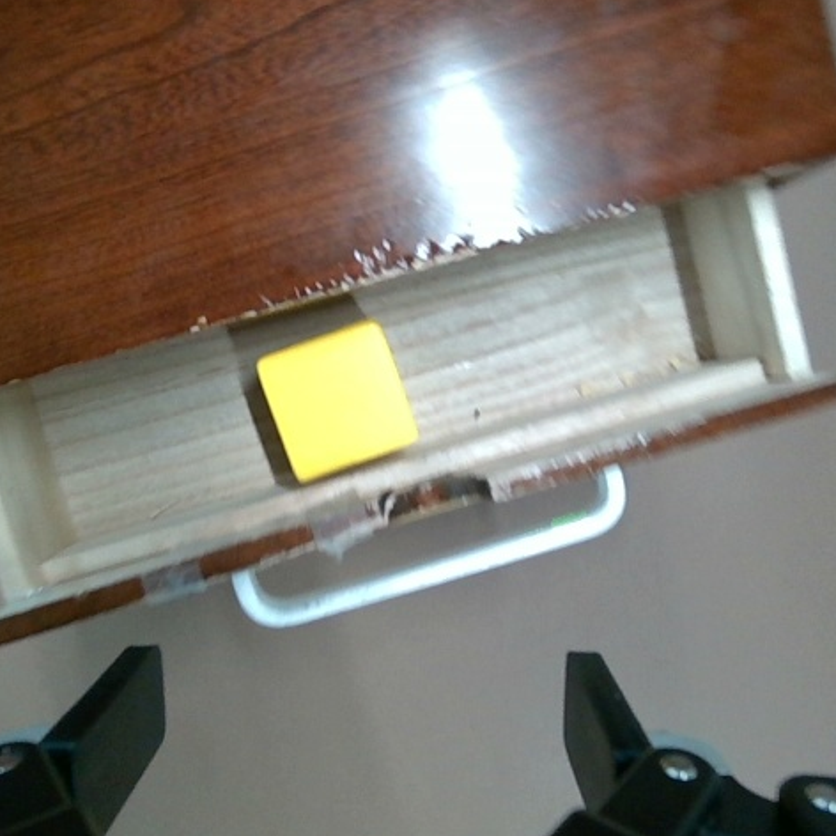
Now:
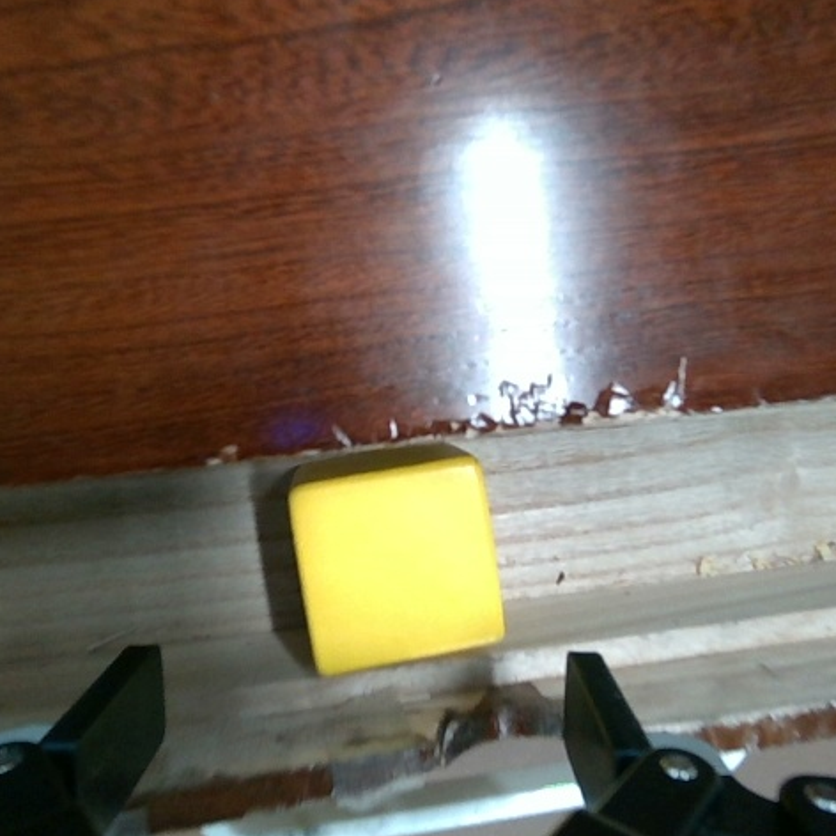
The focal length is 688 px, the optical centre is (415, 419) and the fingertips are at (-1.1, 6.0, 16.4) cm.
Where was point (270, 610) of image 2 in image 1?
[270, 470]
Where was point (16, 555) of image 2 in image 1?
[91, 459]
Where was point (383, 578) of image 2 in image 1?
[328, 410]
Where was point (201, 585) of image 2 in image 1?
[219, 460]
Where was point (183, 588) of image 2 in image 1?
[208, 464]
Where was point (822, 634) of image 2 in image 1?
[656, 408]
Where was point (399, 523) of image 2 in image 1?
[330, 371]
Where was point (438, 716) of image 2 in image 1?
[380, 494]
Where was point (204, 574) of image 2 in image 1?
[221, 452]
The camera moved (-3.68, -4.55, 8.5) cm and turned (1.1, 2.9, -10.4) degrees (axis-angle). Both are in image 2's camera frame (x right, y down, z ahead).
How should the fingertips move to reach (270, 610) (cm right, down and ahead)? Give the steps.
In image 1: (270, 470)
Lens distortion: small
With the camera's turn undone = (270, 470) rotated by (-1.1, -2.9, 10.4) degrees = (225, 453)
Disparity in y = 453 − 610 = -157 px
Pixels from centre = 453 − 419 = 34 px
Depth = (focal length × move down − pixels from centre × move ahead) ÷ disparity = (688 × (-4.55) − 34 × 8.5) ÷ (-157) = (-3130.4 − 289) ÷ (-157) = -3419.4 ÷ (-157) = 21.8 cm
Right of the camera = (x − centre x) × depth ÷ focal length = (270 − 415) × 21.8 ÷ 688 = -4.6 cm
Down from the camera = (y − centre y) × depth ÷ focal length = (610 − 419) × 21.8 ÷ 688 = 6.1 cm
From the fingertips = (right, down, depth) − fingertips = (-4.6, 6.1, 21.8) − (-1.1, 6.0, 16.4) = (-3.5, 0.1, 5.4) cm
Between the fingers? no
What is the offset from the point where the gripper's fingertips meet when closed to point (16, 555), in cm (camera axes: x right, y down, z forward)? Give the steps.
In image 1: (91, 459)
Lens distortion: small
With the camera's turn undone = (91, 459) rotated by (-1.1, -2.9, 10.4) degrees = (44, 409)
Disparity in y = 409 − 555 = -146 px
Pixels from centre = 409 − 419 = -10 px
Depth = (focal length × move down − pixels from centre × move ahead) ÷ disparity = (688 × (-4.55) − (-10) × 8.5) ÷ (-146) = (-3130.4 − (-85)) ÷ (-146) = -3045.4 ÷ (-146) = 20.9 cm
Right of the camera ≈ -12.3 cm
Down from the camera ≈ 4.2 cm
From the fingertips = (right, down, depth) − fingertips = (-12.3, 4.2, 20.9) − (-1.1, 6.0, 16.4) = (-11.2, -1.8, 4.5) cm
Between the fingers? no
